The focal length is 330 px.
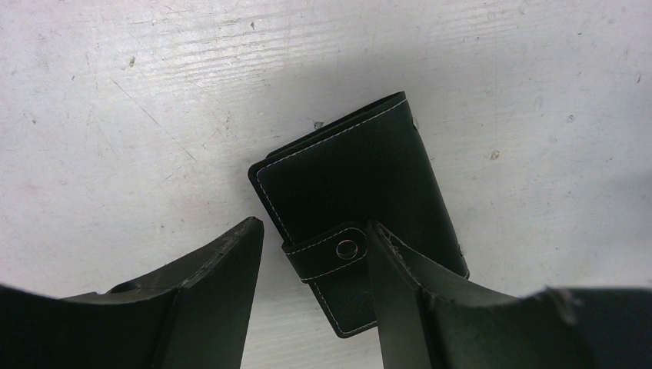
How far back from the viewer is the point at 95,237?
166mm

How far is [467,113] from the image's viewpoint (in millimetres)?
165

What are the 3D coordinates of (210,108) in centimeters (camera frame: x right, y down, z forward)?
(-5.2, -3.7, 15.3)

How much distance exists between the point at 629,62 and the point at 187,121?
219 millimetres

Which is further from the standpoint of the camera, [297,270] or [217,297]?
[297,270]

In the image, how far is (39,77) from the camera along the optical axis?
14.2cm

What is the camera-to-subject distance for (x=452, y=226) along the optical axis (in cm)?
16.7

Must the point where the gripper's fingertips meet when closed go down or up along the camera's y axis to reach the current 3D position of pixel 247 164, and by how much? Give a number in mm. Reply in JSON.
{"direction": "up", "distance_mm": 29}

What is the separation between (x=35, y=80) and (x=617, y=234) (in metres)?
0.31

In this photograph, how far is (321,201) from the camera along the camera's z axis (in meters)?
0.15

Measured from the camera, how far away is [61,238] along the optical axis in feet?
0.54

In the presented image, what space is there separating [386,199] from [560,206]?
11.2 centimetres

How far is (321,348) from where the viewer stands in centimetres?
20.1

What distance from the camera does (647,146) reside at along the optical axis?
0.18 meters

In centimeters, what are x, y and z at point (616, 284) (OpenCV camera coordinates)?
(18.5, 6.1, 20.9)

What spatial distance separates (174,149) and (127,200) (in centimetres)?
3.6

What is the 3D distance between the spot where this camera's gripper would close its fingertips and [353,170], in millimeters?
31

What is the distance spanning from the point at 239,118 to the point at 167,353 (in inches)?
4.43

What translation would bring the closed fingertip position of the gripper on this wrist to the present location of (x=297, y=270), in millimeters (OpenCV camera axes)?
(-7, 21, 5)

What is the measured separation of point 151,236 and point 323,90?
0.371ft

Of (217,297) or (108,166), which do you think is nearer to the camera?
(217,297)

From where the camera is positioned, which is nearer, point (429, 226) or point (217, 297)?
point (217, 297)

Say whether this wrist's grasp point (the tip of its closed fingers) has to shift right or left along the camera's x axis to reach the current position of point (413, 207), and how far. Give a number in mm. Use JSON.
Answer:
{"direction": "right", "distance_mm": 47}

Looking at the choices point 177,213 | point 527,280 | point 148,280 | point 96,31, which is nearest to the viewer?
point 148,280

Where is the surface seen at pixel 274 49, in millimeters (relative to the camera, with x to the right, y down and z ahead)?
(-22, -62, 148)

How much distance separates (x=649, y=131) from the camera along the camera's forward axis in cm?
17.8

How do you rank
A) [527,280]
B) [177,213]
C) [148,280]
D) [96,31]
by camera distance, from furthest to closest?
[527,280], [177,213], [96,31], [148,280]
